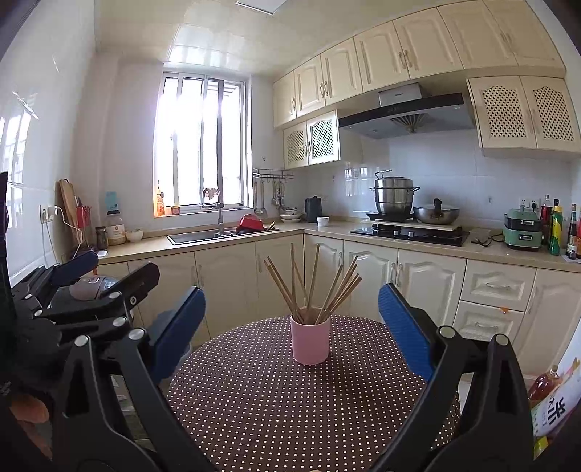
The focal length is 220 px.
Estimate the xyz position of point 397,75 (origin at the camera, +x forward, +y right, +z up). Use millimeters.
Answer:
(1104, 697, 997)

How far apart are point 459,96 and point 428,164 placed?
2.193ft

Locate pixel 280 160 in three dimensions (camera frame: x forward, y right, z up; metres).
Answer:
(2.341, -0.118, 0.717)

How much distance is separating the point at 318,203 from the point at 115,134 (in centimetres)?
193.1

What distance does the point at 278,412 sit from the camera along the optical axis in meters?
0.285

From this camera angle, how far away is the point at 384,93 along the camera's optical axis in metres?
1.256

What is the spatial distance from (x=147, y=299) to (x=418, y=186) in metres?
1.989

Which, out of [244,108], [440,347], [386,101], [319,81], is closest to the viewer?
[440,347]

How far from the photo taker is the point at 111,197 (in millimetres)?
1226

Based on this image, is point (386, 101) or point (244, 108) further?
point (244, 108)

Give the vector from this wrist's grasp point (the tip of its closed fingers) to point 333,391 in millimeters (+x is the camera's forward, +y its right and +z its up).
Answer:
(203, 77, -271)

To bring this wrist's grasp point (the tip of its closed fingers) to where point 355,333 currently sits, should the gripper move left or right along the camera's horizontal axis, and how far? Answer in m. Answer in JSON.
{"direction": "right", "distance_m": 0.163}

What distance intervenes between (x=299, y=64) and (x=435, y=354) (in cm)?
247.6

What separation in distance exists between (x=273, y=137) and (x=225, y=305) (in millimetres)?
1748

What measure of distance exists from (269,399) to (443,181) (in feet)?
5.363

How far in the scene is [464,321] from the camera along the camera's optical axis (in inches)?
32.04

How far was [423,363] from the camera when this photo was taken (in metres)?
0.061

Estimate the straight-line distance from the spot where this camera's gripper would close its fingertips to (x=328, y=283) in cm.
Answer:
154.1

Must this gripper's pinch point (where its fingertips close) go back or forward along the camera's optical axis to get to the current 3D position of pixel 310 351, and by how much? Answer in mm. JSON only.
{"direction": "forward", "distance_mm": 272}

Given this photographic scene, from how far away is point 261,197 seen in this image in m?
2.241

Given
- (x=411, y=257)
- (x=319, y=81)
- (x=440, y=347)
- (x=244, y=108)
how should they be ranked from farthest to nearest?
1. (x=244, y=108)
2. (x=319, y=81)
3. (x=411, y=257)
4. (x=440, y=347)

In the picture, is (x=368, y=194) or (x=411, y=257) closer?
(x=411, y=257)

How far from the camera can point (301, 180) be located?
248.1 cm

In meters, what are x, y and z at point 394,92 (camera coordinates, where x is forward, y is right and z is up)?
(1.191, 0.697, 0.903)

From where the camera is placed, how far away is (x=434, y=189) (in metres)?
1.379

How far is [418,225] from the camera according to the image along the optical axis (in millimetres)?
1133

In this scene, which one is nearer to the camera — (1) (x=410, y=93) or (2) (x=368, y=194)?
(1) (x=410, y=93)
